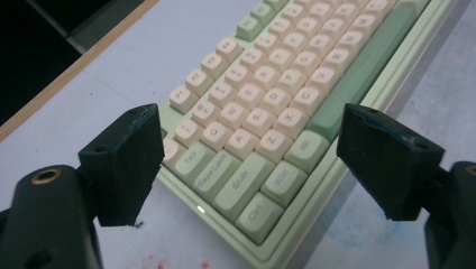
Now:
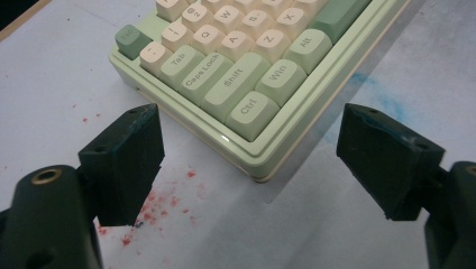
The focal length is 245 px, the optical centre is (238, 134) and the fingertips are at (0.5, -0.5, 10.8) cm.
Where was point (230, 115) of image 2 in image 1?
[239, 220]
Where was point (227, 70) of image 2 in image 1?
[235, 170]
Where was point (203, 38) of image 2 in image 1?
[212, 136]
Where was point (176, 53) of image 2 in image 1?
[189, 150]
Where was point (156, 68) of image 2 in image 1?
[171, 165]
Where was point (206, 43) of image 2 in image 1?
[214, 140]
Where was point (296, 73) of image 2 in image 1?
[298, 178]
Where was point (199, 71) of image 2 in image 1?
[209, 170]
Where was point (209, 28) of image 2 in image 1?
[217, 125]
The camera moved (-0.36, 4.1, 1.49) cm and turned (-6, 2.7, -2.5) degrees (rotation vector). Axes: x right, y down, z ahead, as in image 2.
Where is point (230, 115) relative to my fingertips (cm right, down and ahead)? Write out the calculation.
Same point in image 1: (239, 220)
Lens distortion: small
Corrected for the turn = (239, 220) rotated by (6, -2.7, 2.5) degrees = (224, 192)
Disparity in y = 192 - 115 = 77 px
Pixels from centre = 192 - 134 = 58 px
Depth = (focal length × move down - pixels from centre × move ahead) / disparity = (245 × 4.1 - 58 × 1.49) / 77 = (1004.5 - 86.42) / 77 = 918.08 / 77 = 11.9 cm
Right of the camera = (x - centre x) × depth / focal length = (230 - 238) × 11.9 / 245 = -0.4 cm
Down from the camera = (y - centre y) × depth / focal length = (115 - 134) × 11.9 / 245 = -0.9 cm
From the fingertips = (right, down, depth) - fingertips = (-0.4, -0.9, 11.9) - (0.5, -0.5, 10.8) = (-0.9, -0.4, 1.1) cm
Between the fingers? maybe
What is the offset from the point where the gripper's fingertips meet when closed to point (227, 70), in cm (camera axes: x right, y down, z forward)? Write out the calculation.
Same point in image 1: (235, 170)
Lens distortion: small
Corrected for the turn = (235, 170) rotated by (6, -2.7, 2.5) degrees = (223, 144)
Disparity in y = 144 - 70 = 74 px
Pixels from centre = 144 - 134 = 10 px
Depth = (focal length × move down - pixels from centre × move ahead) / disparity = (245 × 4.1 - 10 × 1.49) / 74 = (1004.5 - 14.9) / 74 = 989.6 / 74 = 13.4 cm
Right of the camera = (x - centre x) × depth / focal length = (227 - 238) × 13.4 / 245 = -0.6 cm
Down from the camera = (y - centre y) × depth / focal length = (70 - 134) × 13.4 / 245 = -3.5 cm
From the fingertips = (right, down, depth) - fingertips = (-0.6, -3.5, 13.4) - (0.5, -0.5, 10.8) = (-1.1, -3.0, 2.6) cm
Between the fingers? no
